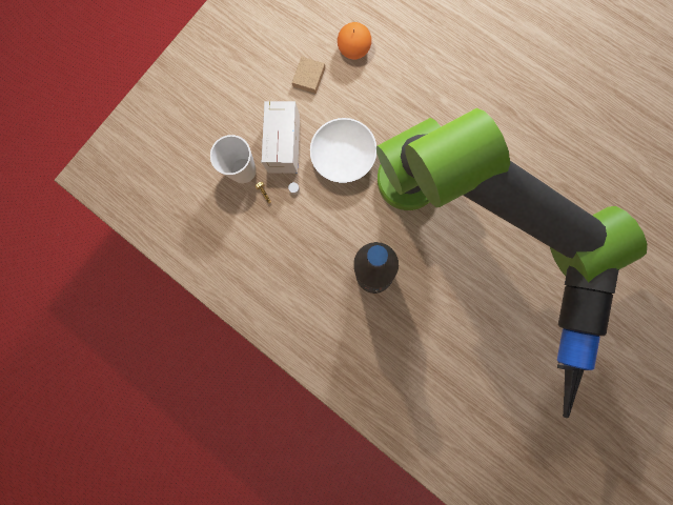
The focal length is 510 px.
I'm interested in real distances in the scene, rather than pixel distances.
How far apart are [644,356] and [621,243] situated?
1.088 ft

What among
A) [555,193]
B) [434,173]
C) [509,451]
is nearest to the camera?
[434,173]

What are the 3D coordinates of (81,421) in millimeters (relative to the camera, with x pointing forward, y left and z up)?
(1650, 822, -544)

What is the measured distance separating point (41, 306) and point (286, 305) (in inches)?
43.59

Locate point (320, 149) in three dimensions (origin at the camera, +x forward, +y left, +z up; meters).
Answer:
(1.073, 0.034, 0.215)

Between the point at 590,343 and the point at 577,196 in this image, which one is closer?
the point at 590,343

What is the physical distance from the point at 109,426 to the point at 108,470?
0.135 meters

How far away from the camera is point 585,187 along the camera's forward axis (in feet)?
3.422

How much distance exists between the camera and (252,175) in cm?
106.8

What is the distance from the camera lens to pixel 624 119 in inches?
41.64

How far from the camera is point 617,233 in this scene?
2.607 ft

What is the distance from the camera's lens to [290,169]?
1060mm

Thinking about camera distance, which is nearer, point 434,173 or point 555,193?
point 434,173

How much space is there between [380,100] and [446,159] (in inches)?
19.10

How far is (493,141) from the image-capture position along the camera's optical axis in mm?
658

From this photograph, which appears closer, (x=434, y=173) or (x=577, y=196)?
(x=434, y=173)

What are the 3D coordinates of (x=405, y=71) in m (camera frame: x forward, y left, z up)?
(1.100, -0.148, 0.390)

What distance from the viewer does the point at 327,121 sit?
1095mm

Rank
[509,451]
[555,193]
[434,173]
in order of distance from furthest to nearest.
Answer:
[509,451] > [555,193] > [434,173]

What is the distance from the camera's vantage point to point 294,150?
3.402ft

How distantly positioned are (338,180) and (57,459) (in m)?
1.345

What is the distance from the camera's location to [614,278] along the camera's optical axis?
0.809 meters

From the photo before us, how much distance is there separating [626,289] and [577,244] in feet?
1.046
